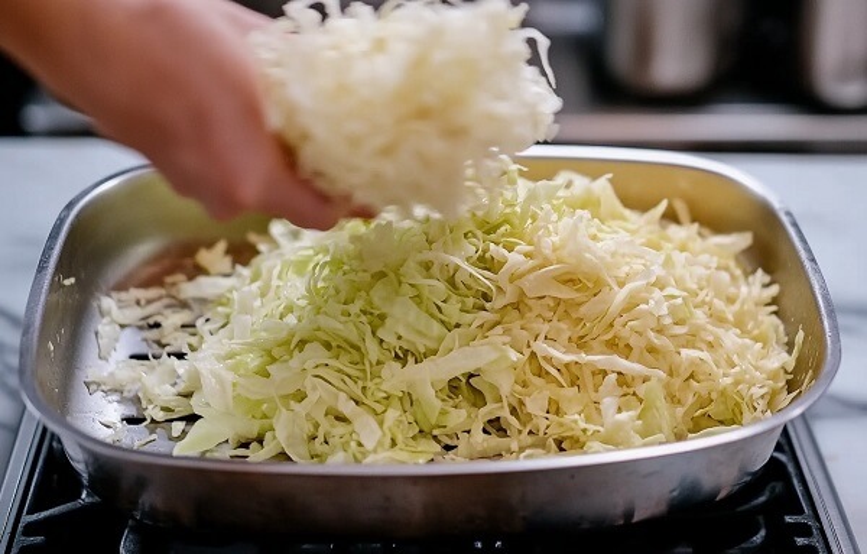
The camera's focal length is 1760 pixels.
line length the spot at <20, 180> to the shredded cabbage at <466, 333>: 351 millimeters
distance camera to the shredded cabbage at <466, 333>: 756 millimeters
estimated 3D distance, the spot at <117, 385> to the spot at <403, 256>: 144 millimeters
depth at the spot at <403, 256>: 773 millimeters
